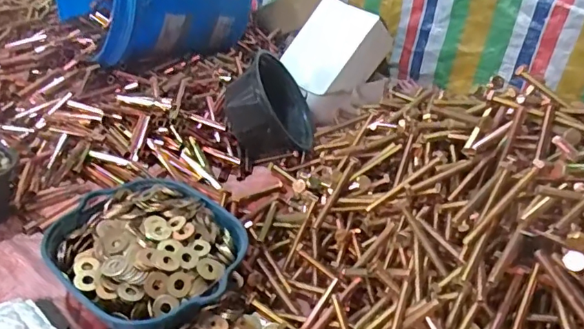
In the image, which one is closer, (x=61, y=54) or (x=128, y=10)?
(x=128, y=10)

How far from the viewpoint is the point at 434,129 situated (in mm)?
601

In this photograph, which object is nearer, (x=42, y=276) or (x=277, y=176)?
(x=42, y=276)

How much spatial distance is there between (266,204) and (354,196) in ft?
0.440

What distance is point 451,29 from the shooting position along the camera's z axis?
102.3 centimetres

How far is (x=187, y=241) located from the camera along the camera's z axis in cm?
55.4

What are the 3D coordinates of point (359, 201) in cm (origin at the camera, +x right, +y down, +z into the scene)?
(8.4, 4.6, 64.7)

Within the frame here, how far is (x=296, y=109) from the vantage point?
0.850 metres

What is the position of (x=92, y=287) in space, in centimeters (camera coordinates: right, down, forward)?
(-19.2, 11.9, 49.7)

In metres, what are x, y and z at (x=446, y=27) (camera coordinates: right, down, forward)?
(0.305, -0.271, 1.027)

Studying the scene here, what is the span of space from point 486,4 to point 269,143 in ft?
1.657

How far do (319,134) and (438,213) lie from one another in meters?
0.312

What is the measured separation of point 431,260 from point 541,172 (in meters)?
0.137

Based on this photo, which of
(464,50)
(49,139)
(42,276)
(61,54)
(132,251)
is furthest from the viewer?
(464,50)

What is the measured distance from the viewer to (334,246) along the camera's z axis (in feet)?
2.121

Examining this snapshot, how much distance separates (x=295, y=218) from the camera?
0.672 m

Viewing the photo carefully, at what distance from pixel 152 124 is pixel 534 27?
0.682m

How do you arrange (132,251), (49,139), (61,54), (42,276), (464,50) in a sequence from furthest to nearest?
(464,50)
(61,54)
(49,139)
(42,276)
(132,251)

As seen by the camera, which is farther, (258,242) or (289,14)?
(289,14)

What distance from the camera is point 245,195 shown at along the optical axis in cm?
73.0

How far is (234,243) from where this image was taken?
57.8 cm

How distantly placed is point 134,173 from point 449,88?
2.185ft

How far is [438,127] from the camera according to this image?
0.598m
